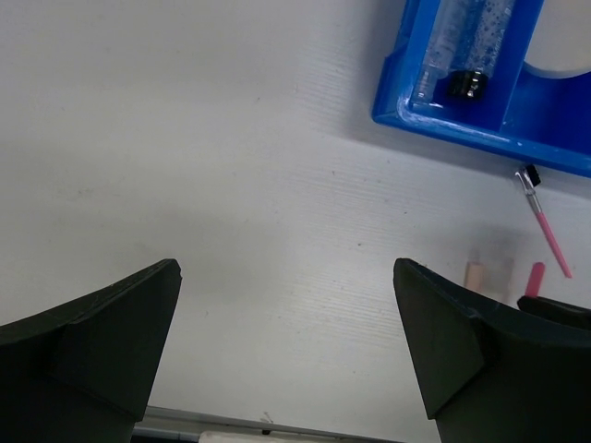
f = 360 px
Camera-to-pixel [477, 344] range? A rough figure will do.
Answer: About 8 centimetres
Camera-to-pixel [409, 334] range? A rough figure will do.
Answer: About 13 centimetres
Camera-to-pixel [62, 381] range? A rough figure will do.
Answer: About 8 centimetres
